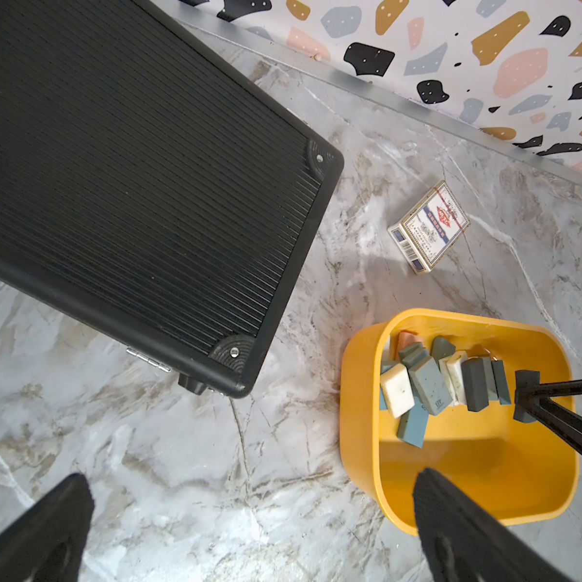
camera-nearest of the black case located at 46,134 and the storage box located at 434,223 - The black case
true width of the storage box located at 434,223 - 5.8 centimetres
